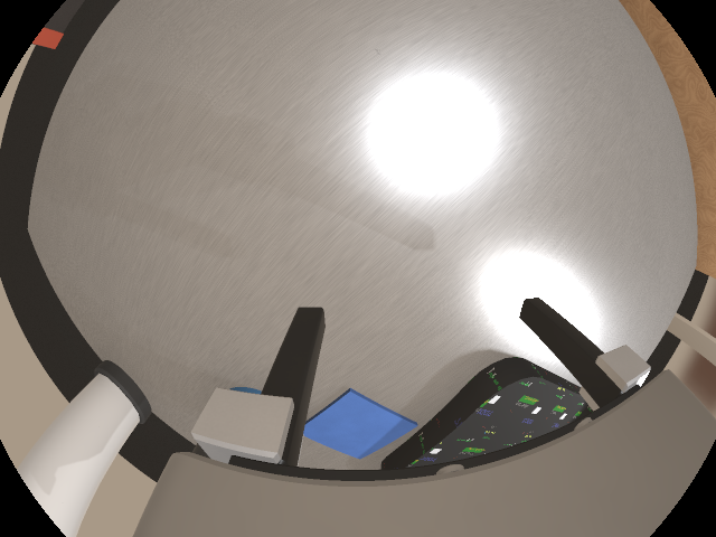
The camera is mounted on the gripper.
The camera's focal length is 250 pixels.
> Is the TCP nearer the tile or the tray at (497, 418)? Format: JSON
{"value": "tile"}
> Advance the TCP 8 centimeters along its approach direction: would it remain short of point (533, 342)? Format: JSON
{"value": false}
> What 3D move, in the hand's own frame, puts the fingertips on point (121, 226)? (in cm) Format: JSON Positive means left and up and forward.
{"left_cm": 21.6, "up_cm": 4.3, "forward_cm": 3.6}
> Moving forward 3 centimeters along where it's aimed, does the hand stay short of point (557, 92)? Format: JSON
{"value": true}
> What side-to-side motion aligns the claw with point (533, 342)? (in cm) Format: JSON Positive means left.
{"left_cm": -10.9}
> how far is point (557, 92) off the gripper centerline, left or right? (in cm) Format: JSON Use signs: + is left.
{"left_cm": -10.8}
